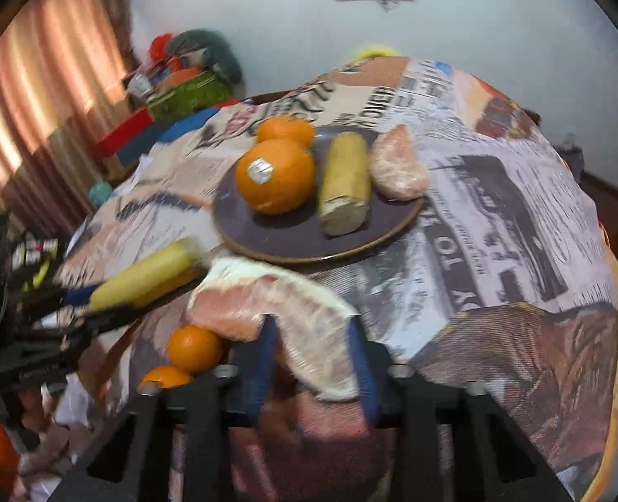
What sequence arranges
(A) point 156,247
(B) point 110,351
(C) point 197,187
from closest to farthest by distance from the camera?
(B) point 110,351 < (A) point 156,247 < (C) point 197,187

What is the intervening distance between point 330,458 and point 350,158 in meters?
0.205

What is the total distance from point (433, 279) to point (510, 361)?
7.4cm

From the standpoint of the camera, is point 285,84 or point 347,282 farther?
point 285,84

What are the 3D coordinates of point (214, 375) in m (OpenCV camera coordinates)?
(-0.031, 0.040, 0.072)

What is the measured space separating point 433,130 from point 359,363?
1.089ft

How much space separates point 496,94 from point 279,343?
2.127ft

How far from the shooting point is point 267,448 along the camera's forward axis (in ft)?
0.320

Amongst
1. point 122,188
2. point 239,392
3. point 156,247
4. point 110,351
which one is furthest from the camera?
point 122,188

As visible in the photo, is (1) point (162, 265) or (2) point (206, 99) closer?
(1) point (162, 265)

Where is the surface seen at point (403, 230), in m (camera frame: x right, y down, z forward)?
(0.069, -0.015, 0.177)

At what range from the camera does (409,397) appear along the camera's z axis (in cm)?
6.2

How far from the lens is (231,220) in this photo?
21.6 cm

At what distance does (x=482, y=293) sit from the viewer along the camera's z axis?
0.135 m

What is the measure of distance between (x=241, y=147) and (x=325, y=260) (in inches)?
8.74

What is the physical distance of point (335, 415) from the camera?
0.107 metres

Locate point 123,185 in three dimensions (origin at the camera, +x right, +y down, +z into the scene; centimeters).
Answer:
(-66.5, -24.5, 72.5)

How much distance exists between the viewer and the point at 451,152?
0.229 metres

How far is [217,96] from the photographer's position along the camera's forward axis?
1.387 meters

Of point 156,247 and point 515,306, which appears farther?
point 156,247

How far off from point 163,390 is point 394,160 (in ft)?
0.709

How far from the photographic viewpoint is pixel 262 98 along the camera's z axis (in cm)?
90.2

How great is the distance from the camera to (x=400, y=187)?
184 millimetres
